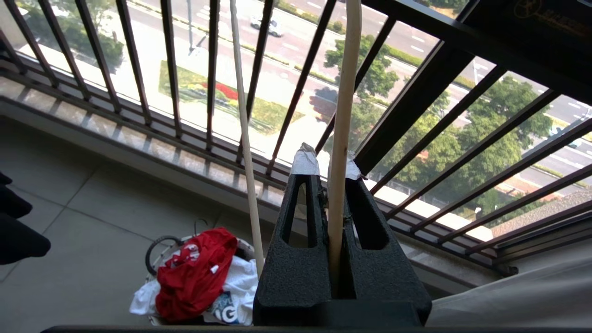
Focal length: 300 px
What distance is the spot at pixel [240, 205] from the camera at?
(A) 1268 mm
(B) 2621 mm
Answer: (A) 1268 mm
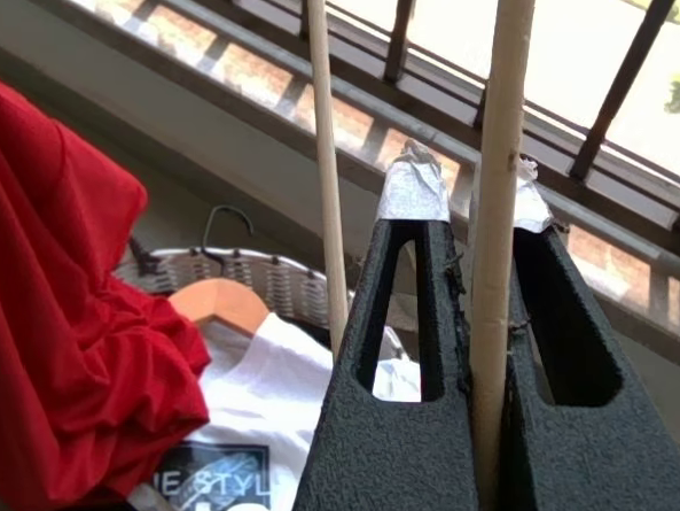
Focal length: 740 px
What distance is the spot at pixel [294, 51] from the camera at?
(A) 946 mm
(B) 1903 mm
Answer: (A) 946 mm
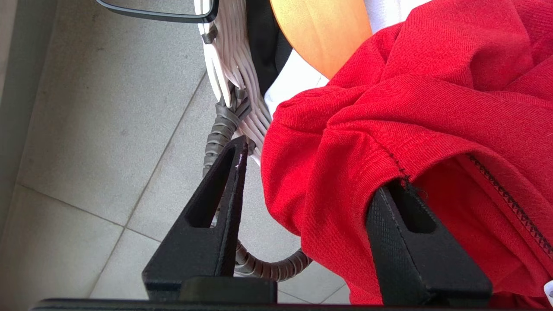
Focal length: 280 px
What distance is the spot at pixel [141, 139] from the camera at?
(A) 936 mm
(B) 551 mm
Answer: (B) 551 mm
